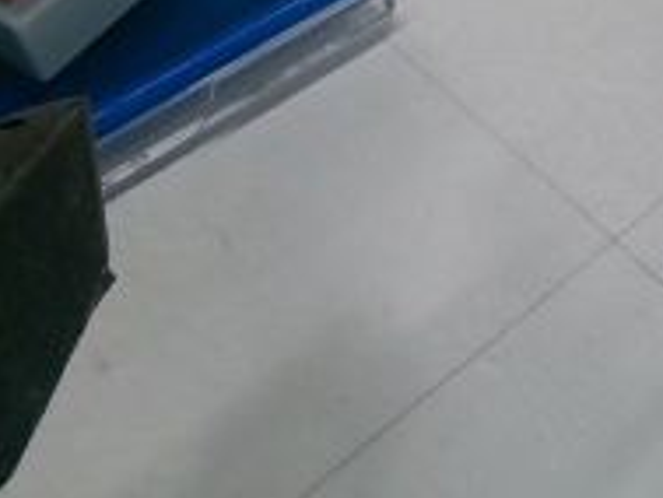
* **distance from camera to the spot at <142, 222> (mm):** 160
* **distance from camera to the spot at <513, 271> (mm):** 150
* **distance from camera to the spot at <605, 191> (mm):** 158
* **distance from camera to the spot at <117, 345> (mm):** 147
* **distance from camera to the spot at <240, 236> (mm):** 157
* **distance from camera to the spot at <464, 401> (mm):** 139
